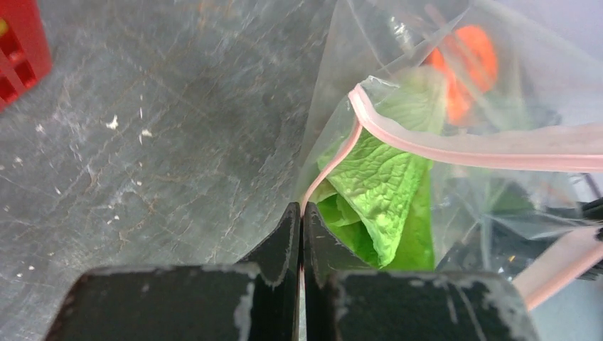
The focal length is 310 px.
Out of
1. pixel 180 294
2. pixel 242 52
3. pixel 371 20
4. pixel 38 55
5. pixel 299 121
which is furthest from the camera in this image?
pixel 371 20

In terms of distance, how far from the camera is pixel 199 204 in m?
0.273

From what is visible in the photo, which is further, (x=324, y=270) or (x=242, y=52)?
(x=242, y=52)

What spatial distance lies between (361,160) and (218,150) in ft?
0.506

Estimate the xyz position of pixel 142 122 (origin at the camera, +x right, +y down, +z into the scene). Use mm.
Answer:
(-137, -41, 256)

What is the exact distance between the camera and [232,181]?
0.289m

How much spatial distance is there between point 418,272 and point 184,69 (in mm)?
288

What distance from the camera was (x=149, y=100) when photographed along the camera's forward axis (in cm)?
25.9

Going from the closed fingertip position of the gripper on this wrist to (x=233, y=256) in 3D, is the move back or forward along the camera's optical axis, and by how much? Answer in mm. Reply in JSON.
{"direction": "forward", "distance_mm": 135}

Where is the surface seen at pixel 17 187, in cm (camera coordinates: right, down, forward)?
(-20.5, 1.1, 21.6)

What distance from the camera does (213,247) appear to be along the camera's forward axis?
0.277 meters

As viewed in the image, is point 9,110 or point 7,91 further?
point 9,110

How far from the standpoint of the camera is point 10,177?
0.214 m

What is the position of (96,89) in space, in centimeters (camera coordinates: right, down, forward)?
(-16.7, -6.5, 24.2)

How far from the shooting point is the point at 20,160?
21.7 centimetres

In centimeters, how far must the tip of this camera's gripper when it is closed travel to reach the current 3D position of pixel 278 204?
16.2

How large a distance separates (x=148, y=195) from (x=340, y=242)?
21.3 cm

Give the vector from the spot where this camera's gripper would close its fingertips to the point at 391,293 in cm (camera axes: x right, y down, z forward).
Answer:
(1.1, -0.6, -11.7)

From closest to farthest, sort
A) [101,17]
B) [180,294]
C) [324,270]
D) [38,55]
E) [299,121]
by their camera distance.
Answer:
[180,294]
[324,270]
[38,55]
[101,17]
[299,121]

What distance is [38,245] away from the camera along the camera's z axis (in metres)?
0.219

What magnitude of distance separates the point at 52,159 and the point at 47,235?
0.183ft

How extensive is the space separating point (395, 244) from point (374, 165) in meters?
0.046

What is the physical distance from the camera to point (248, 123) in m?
0.299

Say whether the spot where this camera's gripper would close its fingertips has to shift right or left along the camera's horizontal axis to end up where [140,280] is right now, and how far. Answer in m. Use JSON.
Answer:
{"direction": "left", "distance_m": 0.016}

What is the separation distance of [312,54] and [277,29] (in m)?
0.045

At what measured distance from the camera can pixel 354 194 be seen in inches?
6.42

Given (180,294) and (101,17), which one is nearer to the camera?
(180,294)
